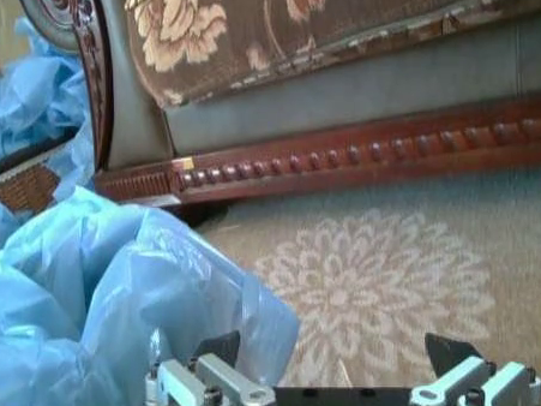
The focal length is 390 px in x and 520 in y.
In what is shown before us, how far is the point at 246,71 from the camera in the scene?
0.642m

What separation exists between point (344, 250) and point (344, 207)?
13.7cm

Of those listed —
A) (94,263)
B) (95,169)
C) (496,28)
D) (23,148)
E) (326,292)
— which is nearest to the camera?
(94,263)

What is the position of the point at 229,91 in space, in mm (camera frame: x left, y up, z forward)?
(69, 145, 700)

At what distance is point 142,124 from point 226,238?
0.260 meters

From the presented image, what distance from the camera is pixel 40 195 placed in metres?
1.392

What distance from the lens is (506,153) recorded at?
558mm

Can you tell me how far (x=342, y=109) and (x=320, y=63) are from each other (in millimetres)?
92

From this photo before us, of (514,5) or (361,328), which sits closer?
(514,5)

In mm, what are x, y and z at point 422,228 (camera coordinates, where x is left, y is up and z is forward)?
(-273, -35, 676)

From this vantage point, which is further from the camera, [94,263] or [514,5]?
[514,5]

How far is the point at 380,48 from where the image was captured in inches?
21.69

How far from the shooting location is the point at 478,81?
561 millimetres

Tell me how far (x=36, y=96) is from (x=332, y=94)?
1.091m

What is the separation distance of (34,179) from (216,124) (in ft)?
2.886

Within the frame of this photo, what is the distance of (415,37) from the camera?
1.705ft

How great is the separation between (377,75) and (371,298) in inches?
10.58

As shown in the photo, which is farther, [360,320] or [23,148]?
[23,148]

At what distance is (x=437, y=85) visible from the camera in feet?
1.937

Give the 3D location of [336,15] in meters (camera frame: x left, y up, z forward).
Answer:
(-0.093, 0.196, 0.543)

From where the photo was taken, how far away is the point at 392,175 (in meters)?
0.659

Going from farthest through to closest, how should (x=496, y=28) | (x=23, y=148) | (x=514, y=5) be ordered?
1. (x=23, y=148)
2. (x=496, y=28)
3. (x=514, y=5)

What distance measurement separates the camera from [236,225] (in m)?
0.947
